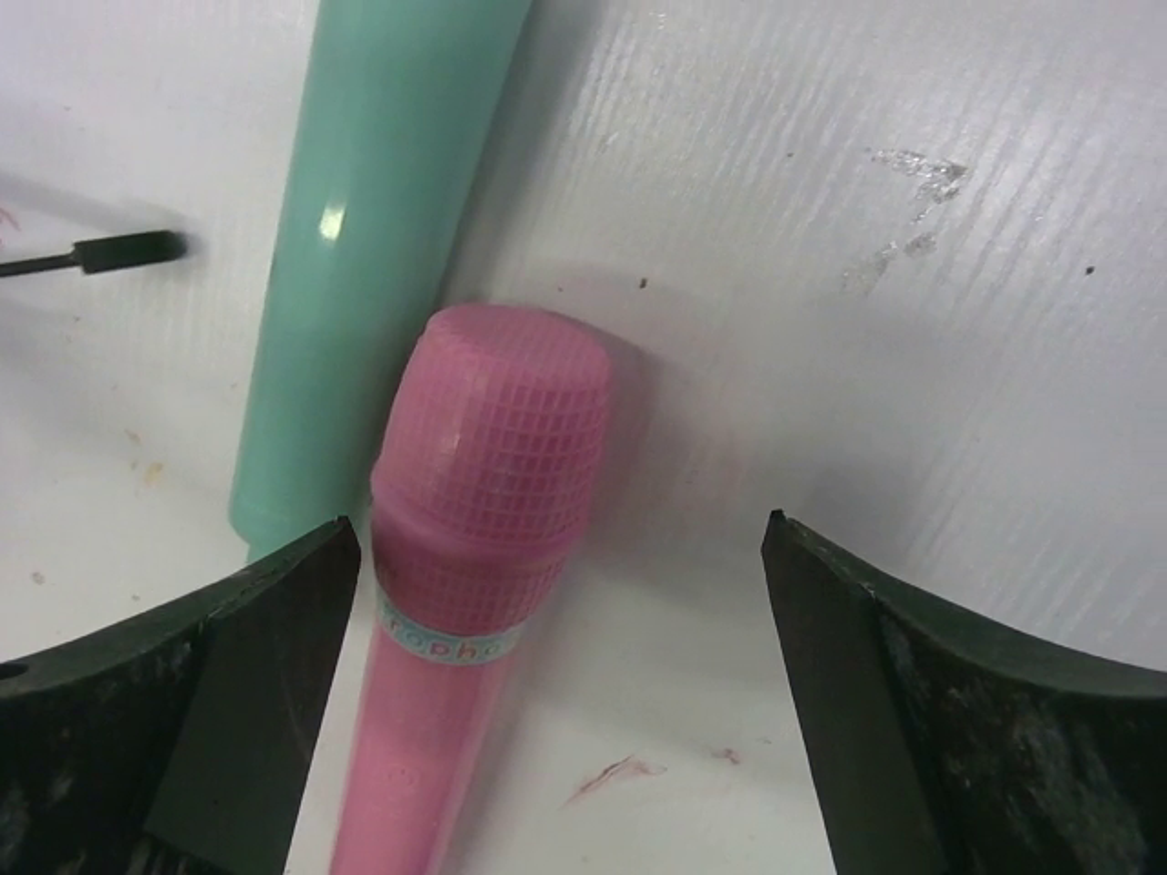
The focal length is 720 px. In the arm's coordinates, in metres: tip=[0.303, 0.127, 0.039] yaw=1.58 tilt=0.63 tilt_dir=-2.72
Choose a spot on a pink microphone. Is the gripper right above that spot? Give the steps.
Pink microphone: pixel (484, 474)
Spot straight below the gripper: (559, 536)
Gap right in the image ≈ -0.008 m
Gap up in the image ≈ 0.018 m
Image right, in the arm's axes = (cos(yaw), sin(yaw)) = (cos(1.58), sin(1.58)) = (-0.009, 1.000)
Image up, in the arm's axes = (-sin(yaw), cos(yaw)) = (-1.000, -0.009)
Move = gap right × image right + gap up × image up = -0.008 × (-0.009, 1.000) + 0.018 × (-1.000, -0.009) = (-0.018, -0.008) m
Goal = tip + move = (0.303, 0.127) + (-0.018, -0.008) = (0.285, 0.119) m
Distance to move = √((-0.018)² + (-0.008)²) = 0.01970 m
Lined up (within 0.02 m)? 0.01970 < 0.02, so yes
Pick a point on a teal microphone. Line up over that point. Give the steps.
Teal microphone: pixel (403, 86)
Spot straight below the gripper: (559, 536)
Gap right in the image ≈ -0.021 m
Gap up in the image ≈ 0.084 m
Image right, in the arm's axes = (cos(yaw), sin(yaw)) = (cos(1.58), sin(1.58)) = (-0.009, 1.000)
Image up, in the arm's axes = (-sin(yaw), cos(yaw)) = (-1.000, -0.009)
Move = gap right × image right + gap up × image up = -0.021 × (-0.009, 1.000) + 0.084 × (-1.000, -0.009) = (-0.084, -0.022) m
Goal = tip + move = (0.303, 0.127) + (-0.084, -0.022) = (0.219, 0.105) m
Distance to move = √((-0.084)² + (-0.022)²) = 0.087 m
Lined up before moving (within 0.02 m)? 0.087 ≥ 0.02, so no
